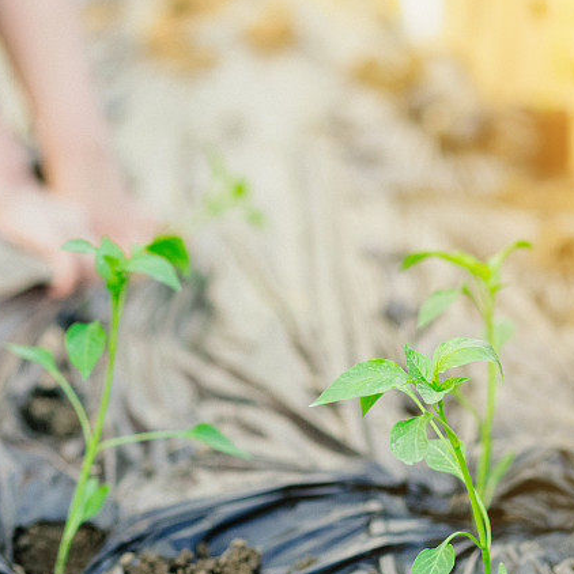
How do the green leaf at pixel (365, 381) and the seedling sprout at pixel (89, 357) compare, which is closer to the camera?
The green leaf.

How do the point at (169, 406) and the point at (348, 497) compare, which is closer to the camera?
The point at (348, 497).

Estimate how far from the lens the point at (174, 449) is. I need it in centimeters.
66.1 cm.

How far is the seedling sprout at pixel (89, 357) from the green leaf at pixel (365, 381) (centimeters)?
16.5 cm.

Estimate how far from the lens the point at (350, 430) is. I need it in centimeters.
68.1 cm.

